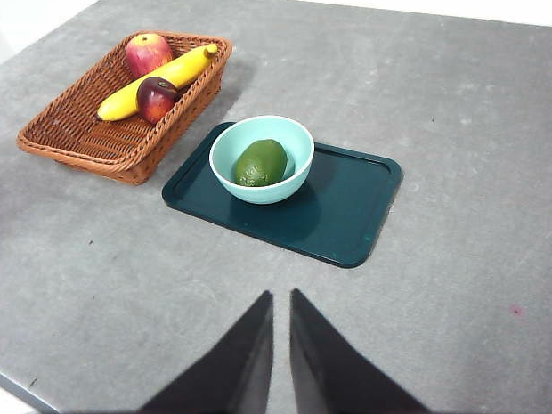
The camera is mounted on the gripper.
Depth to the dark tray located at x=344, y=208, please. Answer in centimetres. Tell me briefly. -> In camera coordinates, the dark tray located at x=344, y=208 has a depth of 46.1 cm.
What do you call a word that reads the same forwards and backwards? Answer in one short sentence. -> A word that reads the same in both directions is called a palindrome.
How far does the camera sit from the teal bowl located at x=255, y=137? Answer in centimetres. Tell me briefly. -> Looking through the camera, the teal bowl located at x=255, y=137 is about 48.6 cm away.
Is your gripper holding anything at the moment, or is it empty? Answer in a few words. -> It is empty.
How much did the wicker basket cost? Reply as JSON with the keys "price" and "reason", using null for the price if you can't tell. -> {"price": null, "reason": "The photo doesn't show what the basket cost."}
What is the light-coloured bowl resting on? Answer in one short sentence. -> The bowl is resting on a dark tray.
